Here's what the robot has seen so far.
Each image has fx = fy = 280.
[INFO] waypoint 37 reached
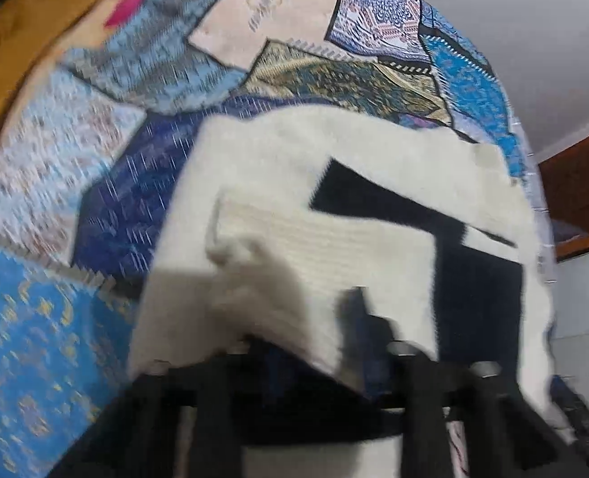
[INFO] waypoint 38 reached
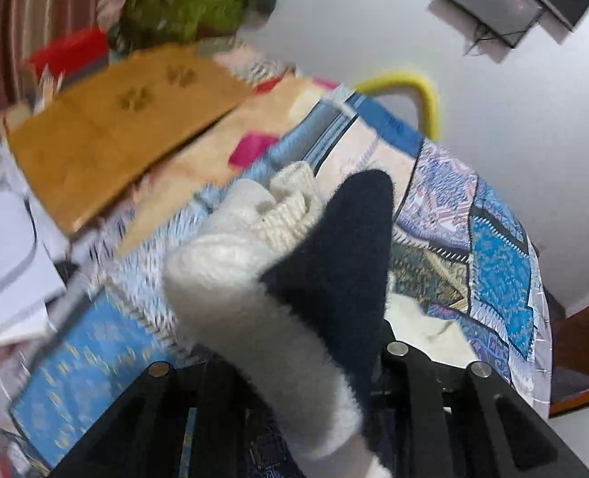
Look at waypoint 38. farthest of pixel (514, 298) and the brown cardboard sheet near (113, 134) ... pixel (514, 298)
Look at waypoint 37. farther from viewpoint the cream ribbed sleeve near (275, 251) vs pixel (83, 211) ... pixel (83, 211)
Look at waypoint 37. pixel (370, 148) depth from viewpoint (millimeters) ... 164
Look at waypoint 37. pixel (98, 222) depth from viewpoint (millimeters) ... 141
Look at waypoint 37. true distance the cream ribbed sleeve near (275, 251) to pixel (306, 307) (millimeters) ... 27
